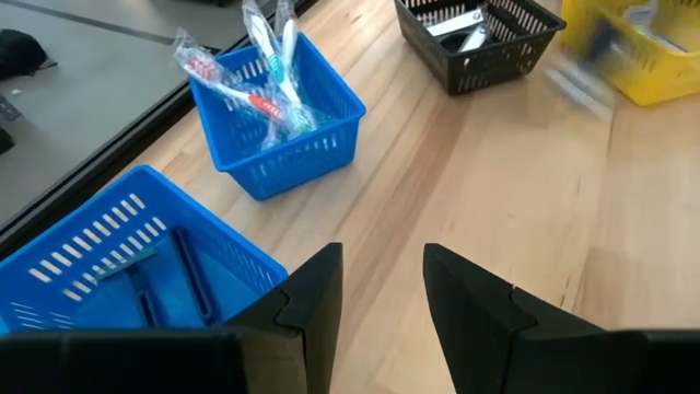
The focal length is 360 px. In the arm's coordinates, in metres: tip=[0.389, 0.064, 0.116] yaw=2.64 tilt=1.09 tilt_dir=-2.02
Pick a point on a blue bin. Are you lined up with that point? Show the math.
Blue bin: pixel (273, 170)
Spot straight below the gripper: (391, 378)
Error right in the picture ≈ -0.077 m
Error up in the picture ≈ 0.134 m
Picture right, in the arm's axes = (cos(yaw), sin(yaw)) = (cos(2.64), sin(2.64)) = (-0.877, 0.481)
Picture up, in the arm's axes = (-sin(yaw), cos(yaw)) = (-0.481, -0.877)
Move = error right × picture right + error up × picture up = -0.077 × (-0.877, 0.481) + 0.134 × (-0.481, -0.877) = (0.003, -0.155) m
Goal = tip + move = (0.389, 0.064) + (0.003, -0.155) = (0.392, -0.091) m
Length of the move = √(0.003² + (-0.155)²) = 0.155 m
Lined up (within 0.02 m)? 0.155 ≥ 0.02, so no
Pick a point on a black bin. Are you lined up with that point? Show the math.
Black bin: pixel (523, 25)
Spot straight below the gripper: (391, 378)
Error right in the picture ≈ 0.150 m
Error up in the picture ≈ 0.298 m
Picture right, in the arm's axes = (cos(yaw), sin(yaw)) = (cos(2.64), sin(2.64)) = (-0.877, 0.481)
Picture up, in the arm's axes = (-sin(yaw), cos(yaw)) = (-0.481, -0.877)
Move = error right × picture right + error up × picture up = 0.150 × (-0.877, 0.481) + 0.298 × (-0.481, -0.877) = (-0.275, -0.189) m
Goal = tip + move = (0.389, 0.064) + (-0.275, -0.189) = (0.114, -0.125) m
Length of the move = √((-0.275)² + (-0.189)²) = 0.334 m
Lined up (within 0.02 m)? 0.334 ≥ 0.02, so no
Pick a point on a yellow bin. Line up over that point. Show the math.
Yellow bin: pixel (657, 77)
Spot straight below the gripper: (391, 378)
Error right in the picture ≈ 0.223 m
Error up in the picture ≈ 0.198 m
Picture right, in the arm's axes = (cos(yaw), sin(yaw)) = (cos(2.64), sin(2.64)) = (-0.877, 0.481)
Picture up, in the arm's axes = (-sin(yaw), cos(yaw)) = (-0.481, -0.877)
Move = error right × picture right + error up × picture up = 0.223 × (-0.877, 0.481) + 0.198 × (-0.481, -0.877) = (-0.291, -0.066) m
Goal = tip + move = (0.389, 0.064) + (-0.291, -0.066) = (0.098, -0.002) m
Length of the move = √((-0.291)² + (-0.066)²) = 0.298 m
Lined up before the move (within 0.02 m)? 0.298 ≥ 0.02, so no
